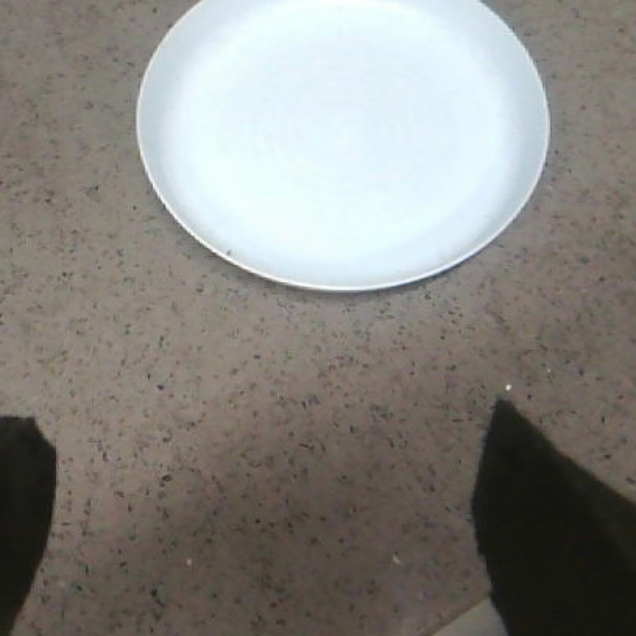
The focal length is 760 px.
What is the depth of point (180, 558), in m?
0.282
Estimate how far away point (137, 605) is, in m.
0.276
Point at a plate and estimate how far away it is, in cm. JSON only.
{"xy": [342, 120], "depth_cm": 35.7}
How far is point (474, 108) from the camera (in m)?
0.357
